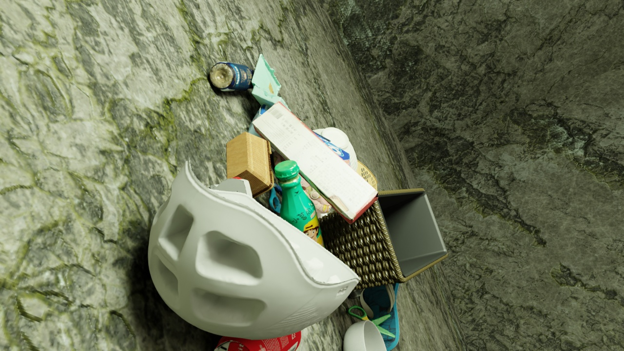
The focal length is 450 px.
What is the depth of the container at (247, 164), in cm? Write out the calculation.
Opposite edges: (253, 134), (253, 196)
True span parallel to the image plane ≈ 11.1 cm
Span in pixels = 196 - 134 = 62 px
Depth = focal length × true span / span in pixels = 450 × 11.1 / 62 = 80.6 cm
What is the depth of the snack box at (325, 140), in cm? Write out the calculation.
Opposite edges: (255, 116), (349, 163)
True span parallel to the image plane ≈ 22.7 cm
Span in pixels = √((349 - 255)² + (163 - 116)²) = 105 px
Depth = focal length × true span / span in pixels = 450 × 22.7 / 105 = 97.3 cm
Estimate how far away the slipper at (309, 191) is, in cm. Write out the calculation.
Opposite edges: (275, 152), (326, 213)
True span parallel to the image plane ≈ 18.2 cm
Span in pixels = √((326 - 275)² + (213 - 152)²) = 80 px
Depth = focal length × true span / span in pixels = 450 × 18.2 / 80 = 102.4 cm
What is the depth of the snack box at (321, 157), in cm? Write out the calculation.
Opposite edges: (267, 111), (366, 210)
True span parallel to the image plane ≈ 26.6 cm
Span in pixels = √((366 - 267)² + (210 - 111)²) = 140 px
Depth = focal length × true span / span in pixels = 450 × 26.6 / 140 = 85.5 cm
